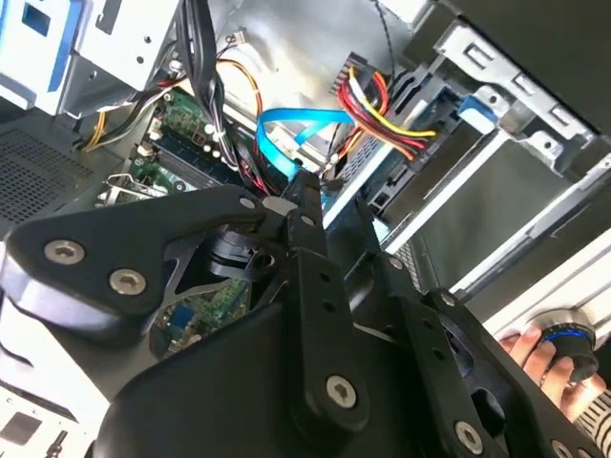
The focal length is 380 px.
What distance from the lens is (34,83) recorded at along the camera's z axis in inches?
6.77

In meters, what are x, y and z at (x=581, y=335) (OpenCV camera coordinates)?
(0.298, 0.116, 0.401)

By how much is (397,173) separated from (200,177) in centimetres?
19.5

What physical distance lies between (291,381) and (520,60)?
149 millimetres

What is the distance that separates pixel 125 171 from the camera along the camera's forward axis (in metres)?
0.358

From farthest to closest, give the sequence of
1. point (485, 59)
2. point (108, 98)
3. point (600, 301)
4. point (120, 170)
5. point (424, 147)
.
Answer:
point (600, 301), point (120, 170), point (108, 98), point (424, 147), point (485, 59)

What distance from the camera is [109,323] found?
0.062 meters

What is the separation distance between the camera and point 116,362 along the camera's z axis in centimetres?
6.3

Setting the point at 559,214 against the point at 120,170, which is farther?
the point at 120,170

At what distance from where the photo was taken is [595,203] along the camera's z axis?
0.564 feet

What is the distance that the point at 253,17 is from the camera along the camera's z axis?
0.301m

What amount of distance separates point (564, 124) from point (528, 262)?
0.069 metres

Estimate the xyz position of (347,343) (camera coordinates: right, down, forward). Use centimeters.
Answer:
(0.9, 2.3, 7.4)

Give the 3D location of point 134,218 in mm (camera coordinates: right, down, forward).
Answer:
(-37, -2, 83)

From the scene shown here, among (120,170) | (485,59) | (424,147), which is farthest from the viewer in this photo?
(120,170)

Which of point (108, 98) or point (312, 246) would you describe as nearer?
point (312, 246)

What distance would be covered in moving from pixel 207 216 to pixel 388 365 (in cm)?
5.6

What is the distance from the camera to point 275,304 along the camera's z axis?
0.276ft

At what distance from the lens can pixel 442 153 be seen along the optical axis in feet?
0.620

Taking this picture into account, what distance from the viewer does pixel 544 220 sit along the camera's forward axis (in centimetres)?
18.5

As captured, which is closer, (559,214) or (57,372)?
(57,372)

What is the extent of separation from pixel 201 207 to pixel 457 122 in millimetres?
137

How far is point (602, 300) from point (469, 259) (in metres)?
0.272
